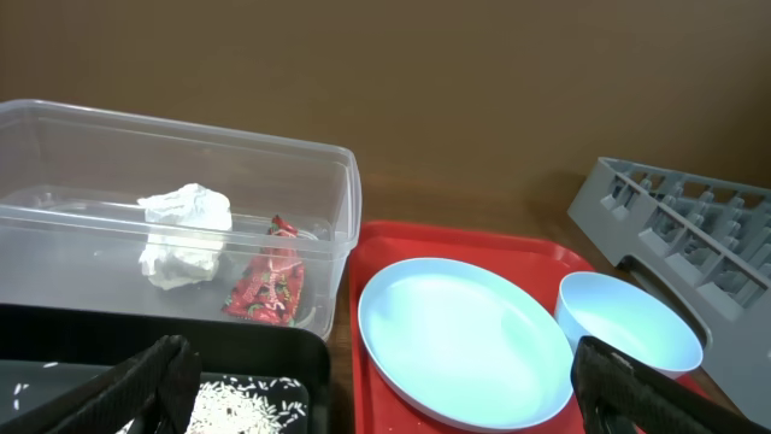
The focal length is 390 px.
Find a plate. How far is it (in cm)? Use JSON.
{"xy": [466, 344], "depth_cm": 34.1}
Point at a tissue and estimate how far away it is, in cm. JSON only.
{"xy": [177, 259], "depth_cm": 32.0}
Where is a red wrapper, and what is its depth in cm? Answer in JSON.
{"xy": [263, 300], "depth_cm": 32.0}
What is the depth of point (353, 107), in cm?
57.7
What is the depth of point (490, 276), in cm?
40.4
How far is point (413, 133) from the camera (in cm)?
60.6
